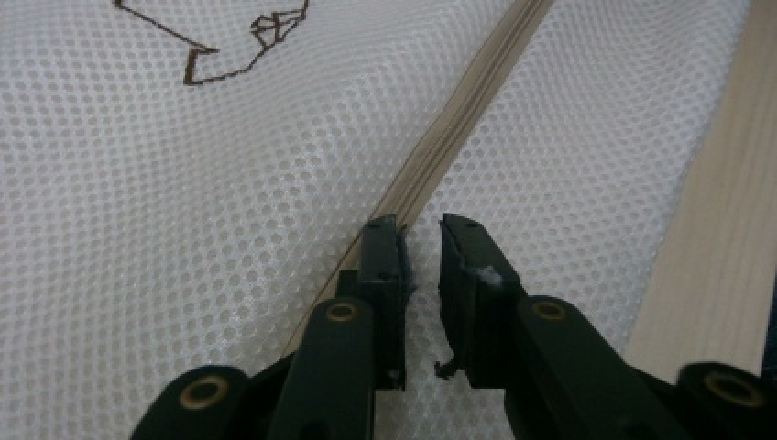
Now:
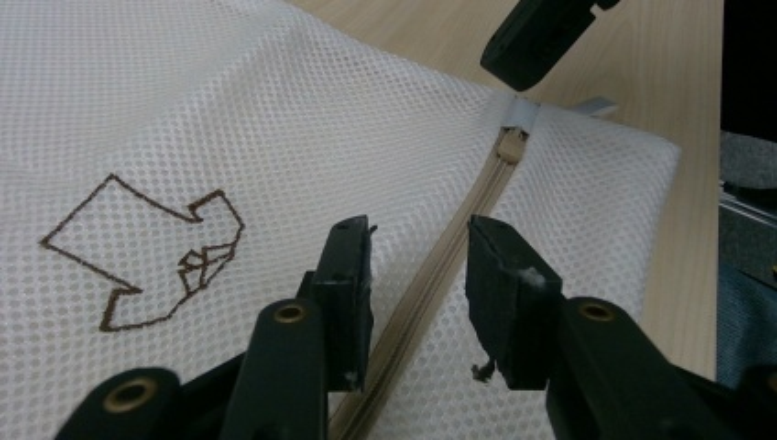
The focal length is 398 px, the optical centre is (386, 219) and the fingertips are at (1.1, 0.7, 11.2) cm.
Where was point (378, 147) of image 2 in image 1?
out of view
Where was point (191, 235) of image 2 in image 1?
[259, 4]
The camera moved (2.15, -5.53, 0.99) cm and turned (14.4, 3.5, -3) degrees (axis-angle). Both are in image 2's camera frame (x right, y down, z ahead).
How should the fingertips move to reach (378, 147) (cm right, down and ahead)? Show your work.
Match in image 1: out of view, so can't triangulate
Depth ≈ 18.2 cm
Right of the camera = (x - centre x) * depth / focal length = (378 - 386) * 18.2 / 398 = -0.4 cm
Down from the camera = (y - centre y) * depth / focal length = (147 - 219) * 18.2 / 398 = -3.3 cm
From the fingertips = (right, down, depth) - fingertips = (-0.4, -3.3, 18.2) - (1.1, 0.7, 11.2) = (-1.5, -4.0, 7.0) cm
If I closed now, would that point be between the fingertips? no
